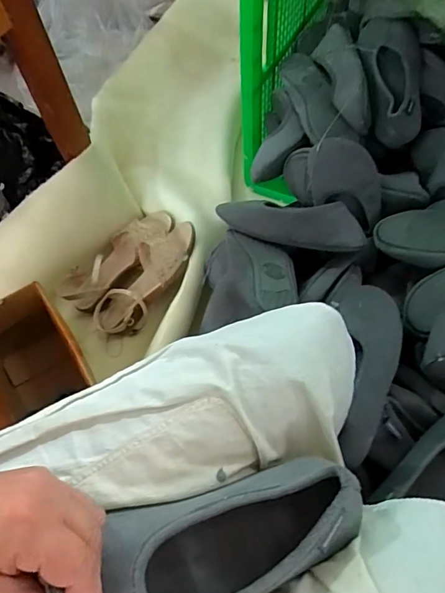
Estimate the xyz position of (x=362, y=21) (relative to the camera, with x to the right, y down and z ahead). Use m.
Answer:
(0.237, -0.465, 0.797)

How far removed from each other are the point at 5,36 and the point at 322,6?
0.606 metres

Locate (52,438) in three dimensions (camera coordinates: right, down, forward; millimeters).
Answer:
(-128, 107, 355)

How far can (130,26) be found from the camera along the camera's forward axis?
4.253 feet

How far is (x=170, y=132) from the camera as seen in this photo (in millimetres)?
1156

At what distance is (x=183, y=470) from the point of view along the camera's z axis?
346 mm

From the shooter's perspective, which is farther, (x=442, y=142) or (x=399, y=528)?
(x=442, y=142)

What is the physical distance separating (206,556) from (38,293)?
543 mm

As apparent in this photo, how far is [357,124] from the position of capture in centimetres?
72.2

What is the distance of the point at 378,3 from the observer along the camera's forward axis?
2.553 feet

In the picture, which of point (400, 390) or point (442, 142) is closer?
point (400, 390)

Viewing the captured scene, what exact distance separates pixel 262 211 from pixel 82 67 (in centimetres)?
74.7

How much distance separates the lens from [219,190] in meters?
1.075

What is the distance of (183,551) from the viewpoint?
333 millimetres

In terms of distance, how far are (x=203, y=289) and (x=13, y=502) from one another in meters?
0.608

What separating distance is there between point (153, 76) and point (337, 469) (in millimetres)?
1076

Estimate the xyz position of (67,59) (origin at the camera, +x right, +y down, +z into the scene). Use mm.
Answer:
(-377, -576, 1144)

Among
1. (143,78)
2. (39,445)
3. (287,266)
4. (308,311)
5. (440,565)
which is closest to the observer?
(440,565)

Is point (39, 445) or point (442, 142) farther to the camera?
point (442, 142)

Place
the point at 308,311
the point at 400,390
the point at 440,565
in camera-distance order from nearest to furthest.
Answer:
the point at 440,565
the point at 308,311
the point at 400,390

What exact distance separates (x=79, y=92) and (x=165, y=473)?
3.453 ft

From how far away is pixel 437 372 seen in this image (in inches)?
24.46

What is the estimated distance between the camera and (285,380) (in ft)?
1.191
